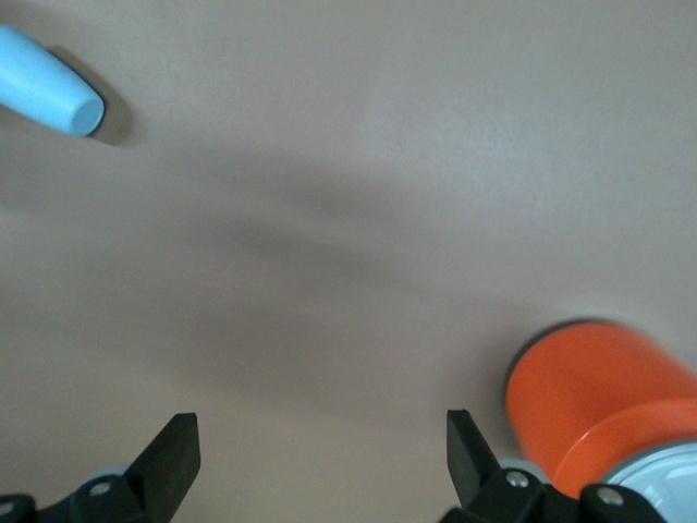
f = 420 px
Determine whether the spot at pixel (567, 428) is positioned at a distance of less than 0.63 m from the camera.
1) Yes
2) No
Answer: 1)
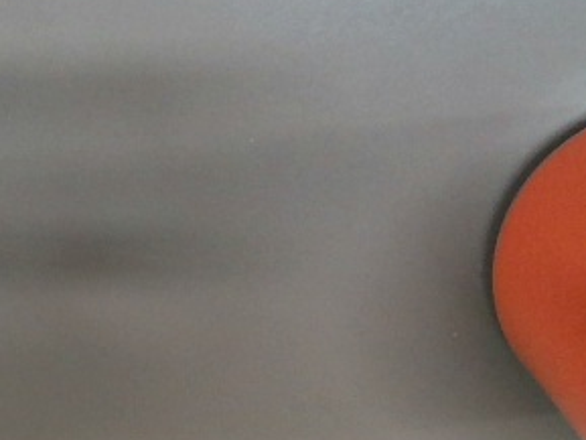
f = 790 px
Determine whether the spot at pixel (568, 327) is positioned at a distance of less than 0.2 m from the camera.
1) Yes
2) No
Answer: 2)
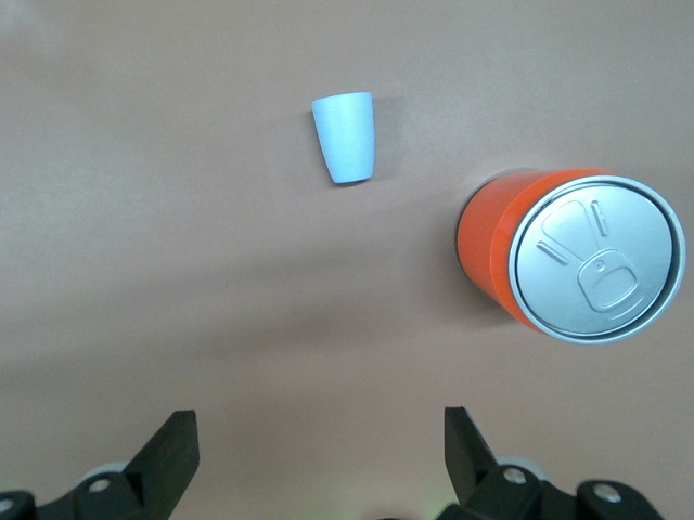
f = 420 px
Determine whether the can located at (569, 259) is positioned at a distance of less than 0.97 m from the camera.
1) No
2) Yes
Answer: 2)
